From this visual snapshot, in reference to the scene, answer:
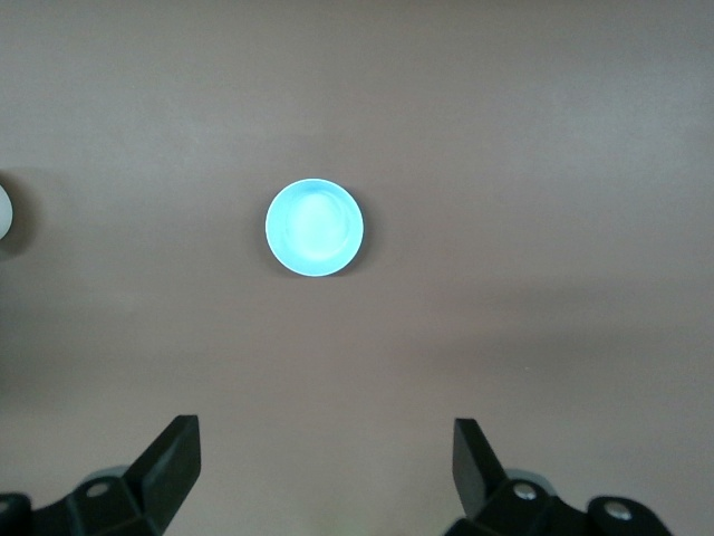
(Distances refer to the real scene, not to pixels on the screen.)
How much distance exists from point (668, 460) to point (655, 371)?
139 millimetres

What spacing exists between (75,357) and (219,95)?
411 millimetres

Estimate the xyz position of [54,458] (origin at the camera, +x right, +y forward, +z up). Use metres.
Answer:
(-0.443, 0.620, -0.273)

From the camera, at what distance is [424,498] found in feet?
2.069

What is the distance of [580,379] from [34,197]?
0.780 meters

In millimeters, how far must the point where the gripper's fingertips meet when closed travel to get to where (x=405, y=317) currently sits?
431

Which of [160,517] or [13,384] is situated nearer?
[160,517]

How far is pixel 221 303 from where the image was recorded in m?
0.586

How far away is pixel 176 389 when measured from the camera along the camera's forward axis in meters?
0.604

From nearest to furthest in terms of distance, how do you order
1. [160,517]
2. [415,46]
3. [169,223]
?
[160,517], [415,46], [169,223]

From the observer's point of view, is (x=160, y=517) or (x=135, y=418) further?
(x=135, y=418)

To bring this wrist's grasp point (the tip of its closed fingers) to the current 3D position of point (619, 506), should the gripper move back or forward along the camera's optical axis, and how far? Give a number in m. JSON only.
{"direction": "back", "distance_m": 0.069}

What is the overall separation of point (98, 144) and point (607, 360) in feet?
2.432

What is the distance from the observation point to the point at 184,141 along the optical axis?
0.553 meters

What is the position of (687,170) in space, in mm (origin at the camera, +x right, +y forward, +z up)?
(426, 555, 129)

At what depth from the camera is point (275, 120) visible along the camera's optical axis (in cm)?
54.9

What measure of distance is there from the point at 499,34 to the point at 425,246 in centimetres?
27.8

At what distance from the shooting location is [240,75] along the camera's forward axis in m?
0.540

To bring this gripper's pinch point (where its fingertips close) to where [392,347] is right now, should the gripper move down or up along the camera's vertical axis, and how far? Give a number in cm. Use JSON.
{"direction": "down", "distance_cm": 4.8}

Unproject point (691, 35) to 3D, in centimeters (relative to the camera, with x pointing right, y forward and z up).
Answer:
(40.9, 53.0, 28.9)

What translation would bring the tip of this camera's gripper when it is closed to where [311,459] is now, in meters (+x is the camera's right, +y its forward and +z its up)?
(-0.059, 0.457, -0.214)

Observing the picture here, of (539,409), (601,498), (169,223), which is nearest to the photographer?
(601,498)

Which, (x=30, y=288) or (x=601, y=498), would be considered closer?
(x=601, y=498)

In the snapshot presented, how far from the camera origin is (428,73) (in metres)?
0.539

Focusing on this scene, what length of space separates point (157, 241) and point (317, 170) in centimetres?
23.3

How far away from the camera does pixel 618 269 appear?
57.6cm

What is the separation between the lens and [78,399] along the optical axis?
1.988 ft
